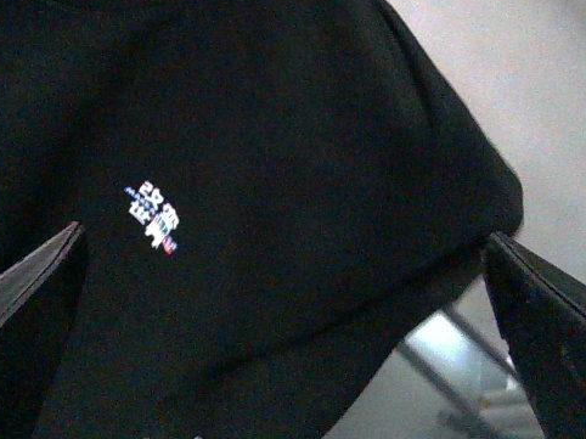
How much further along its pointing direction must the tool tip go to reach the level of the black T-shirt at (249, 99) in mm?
117 millimeters

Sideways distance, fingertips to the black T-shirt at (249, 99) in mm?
left by 4 millimeters

